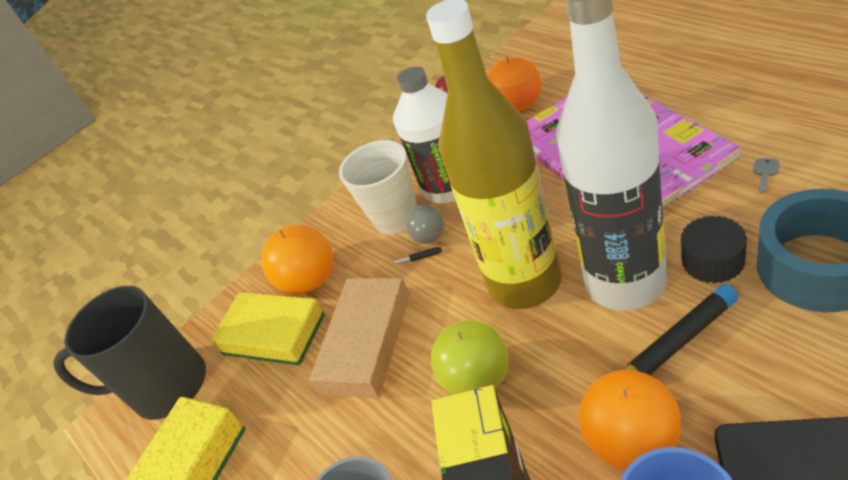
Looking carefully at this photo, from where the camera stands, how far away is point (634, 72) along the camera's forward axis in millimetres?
879

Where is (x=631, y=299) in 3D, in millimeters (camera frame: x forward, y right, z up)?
(627, 187, -54)

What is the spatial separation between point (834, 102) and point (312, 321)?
603 millimetres

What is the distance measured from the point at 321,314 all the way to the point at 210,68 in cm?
234.3

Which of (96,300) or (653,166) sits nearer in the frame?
(653,166)

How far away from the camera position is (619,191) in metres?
0.535

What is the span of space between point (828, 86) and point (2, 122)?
2.694 m

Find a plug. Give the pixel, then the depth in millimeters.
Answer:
[420, 255], 754 millimeters

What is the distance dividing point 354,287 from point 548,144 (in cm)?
28.7

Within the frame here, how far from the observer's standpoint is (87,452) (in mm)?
707

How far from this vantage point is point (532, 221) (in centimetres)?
60.2

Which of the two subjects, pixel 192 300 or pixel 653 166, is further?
pixel 192 300

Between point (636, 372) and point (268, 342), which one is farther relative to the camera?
point (268, 342)

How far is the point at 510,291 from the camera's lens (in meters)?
0.658

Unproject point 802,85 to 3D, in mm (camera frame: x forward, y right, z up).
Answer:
(777, 423, 173)

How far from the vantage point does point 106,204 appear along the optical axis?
2.332 meters

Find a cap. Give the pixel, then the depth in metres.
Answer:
(713, 249), 0.620 metres

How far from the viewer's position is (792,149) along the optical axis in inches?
28.20

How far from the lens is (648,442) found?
49.5 cm
